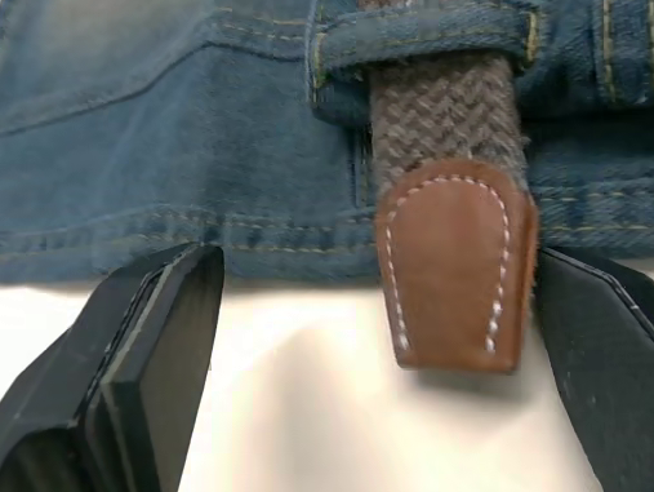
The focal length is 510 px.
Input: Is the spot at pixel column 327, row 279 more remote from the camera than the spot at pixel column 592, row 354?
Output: Yep.
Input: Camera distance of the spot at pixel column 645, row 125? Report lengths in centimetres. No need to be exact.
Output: Approx. 9 cm.
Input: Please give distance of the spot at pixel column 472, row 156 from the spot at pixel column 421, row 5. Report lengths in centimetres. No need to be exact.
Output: Approx. 3 cm.
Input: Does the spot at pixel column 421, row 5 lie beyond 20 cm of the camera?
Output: Nope.
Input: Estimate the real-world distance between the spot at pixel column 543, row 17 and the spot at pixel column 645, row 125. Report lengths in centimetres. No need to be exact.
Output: Approx. 3 cm.
